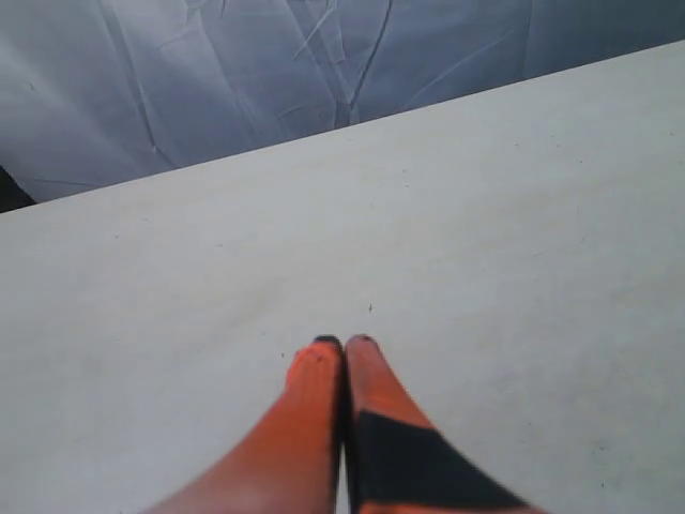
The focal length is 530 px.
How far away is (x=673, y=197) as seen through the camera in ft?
1.62

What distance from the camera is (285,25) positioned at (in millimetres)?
653

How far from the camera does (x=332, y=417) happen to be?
83mm

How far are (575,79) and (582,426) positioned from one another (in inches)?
15.78

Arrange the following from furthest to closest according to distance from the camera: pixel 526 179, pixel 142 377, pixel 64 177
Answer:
pixel 64 177 → pixel 526 179 → pixel 142 377

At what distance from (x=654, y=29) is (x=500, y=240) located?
499 millimetres

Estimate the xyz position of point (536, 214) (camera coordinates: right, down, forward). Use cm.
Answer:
(18.6, -1.8, 50.2)

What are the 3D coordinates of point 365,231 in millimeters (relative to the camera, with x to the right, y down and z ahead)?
(24, -2, 518)

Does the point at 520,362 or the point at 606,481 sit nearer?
the point at 606,481

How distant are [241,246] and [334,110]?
1.041 feet

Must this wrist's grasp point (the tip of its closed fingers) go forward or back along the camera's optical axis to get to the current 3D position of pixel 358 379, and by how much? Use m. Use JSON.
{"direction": "back", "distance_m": 0.025}

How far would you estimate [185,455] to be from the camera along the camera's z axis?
41.0 cm

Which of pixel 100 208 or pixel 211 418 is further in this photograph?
pixel 100 208

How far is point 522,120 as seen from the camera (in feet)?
1.91

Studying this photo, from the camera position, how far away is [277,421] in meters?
0.08

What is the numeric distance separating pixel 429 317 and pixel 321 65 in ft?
1.32

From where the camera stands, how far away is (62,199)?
1.989ft

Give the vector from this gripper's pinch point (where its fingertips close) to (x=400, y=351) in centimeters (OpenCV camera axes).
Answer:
(4.8, 6.6, 31.7)

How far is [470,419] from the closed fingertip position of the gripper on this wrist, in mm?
313

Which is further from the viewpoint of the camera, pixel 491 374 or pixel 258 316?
pixel 258 316

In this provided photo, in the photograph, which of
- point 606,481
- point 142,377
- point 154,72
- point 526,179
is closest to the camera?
point 606,481

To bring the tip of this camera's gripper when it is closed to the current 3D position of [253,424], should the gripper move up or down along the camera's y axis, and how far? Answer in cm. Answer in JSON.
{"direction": "down", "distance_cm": 11.9}

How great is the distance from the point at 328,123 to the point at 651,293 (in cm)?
48.6

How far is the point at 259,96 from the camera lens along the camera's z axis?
723 mm

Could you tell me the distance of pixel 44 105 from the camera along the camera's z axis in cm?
64.5

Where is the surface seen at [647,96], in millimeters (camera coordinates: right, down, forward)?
(333, -148, 579)

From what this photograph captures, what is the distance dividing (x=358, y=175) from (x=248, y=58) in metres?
0.24
